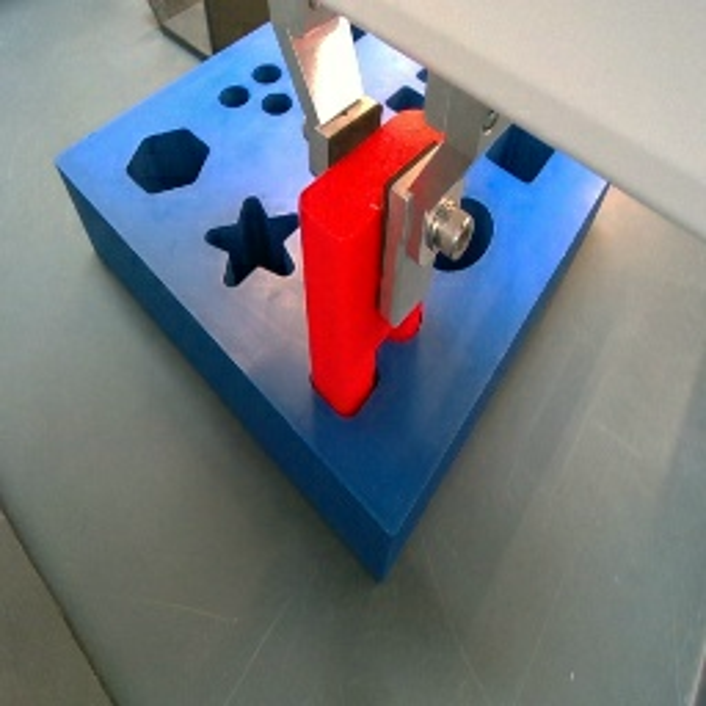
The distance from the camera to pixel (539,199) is 22 centimetres.
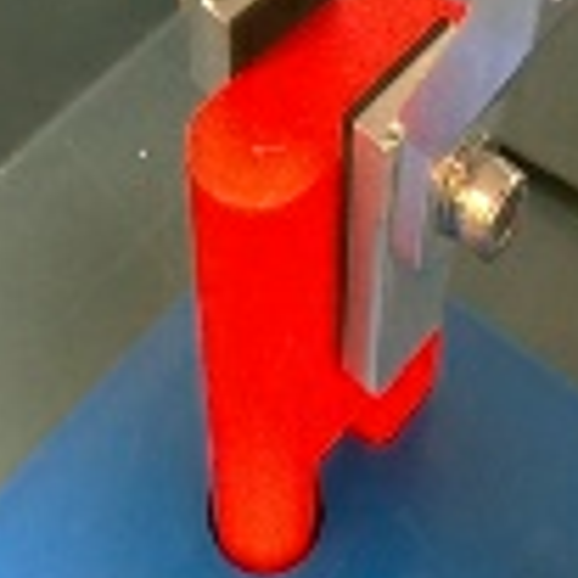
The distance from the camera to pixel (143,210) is 29 centimetres.
